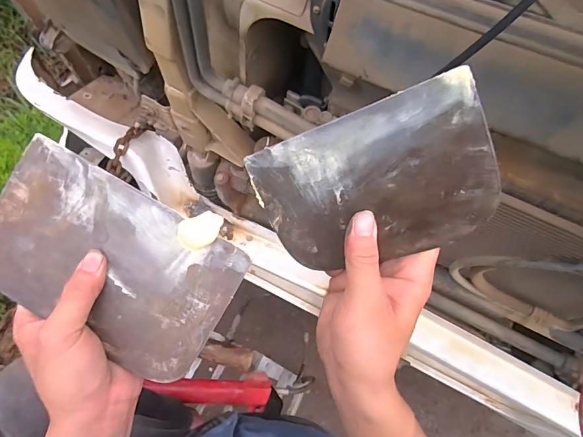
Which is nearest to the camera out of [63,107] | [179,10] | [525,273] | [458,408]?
[179,10]

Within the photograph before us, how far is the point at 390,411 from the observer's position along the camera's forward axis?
281 millimetres

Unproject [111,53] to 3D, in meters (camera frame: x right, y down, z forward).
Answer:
(-0.354, -0.324, 0.781)

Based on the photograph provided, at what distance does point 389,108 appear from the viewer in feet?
0.829

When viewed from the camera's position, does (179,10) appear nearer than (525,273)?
Yes

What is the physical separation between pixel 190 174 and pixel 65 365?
902 mm

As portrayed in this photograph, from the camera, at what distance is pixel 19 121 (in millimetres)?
1925

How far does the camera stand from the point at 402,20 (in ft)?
1.250

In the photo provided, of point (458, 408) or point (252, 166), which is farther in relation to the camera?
point (458, 408)

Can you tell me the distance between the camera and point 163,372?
0.286 meters

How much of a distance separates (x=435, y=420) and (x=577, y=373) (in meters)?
1.020

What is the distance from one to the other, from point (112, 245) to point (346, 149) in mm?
184

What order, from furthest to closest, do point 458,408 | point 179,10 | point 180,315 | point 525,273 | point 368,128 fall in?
point 458,408 → point 525,273 → point 179,10 → point 180,315 → point 368,128

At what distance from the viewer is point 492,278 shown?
0.853 meters

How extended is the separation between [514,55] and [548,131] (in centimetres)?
7.6

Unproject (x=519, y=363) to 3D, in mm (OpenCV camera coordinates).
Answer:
(609, 387, 1073)

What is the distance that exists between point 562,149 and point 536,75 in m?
0.074

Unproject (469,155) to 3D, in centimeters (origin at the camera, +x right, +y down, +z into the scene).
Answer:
(10.8, -3.9, 24.5)

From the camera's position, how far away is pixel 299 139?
27.9 centimetres

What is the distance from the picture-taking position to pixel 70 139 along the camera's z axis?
1355 mm

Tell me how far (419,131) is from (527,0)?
0.331 ft

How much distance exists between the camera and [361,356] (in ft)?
0.853

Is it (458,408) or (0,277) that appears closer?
(0,277)
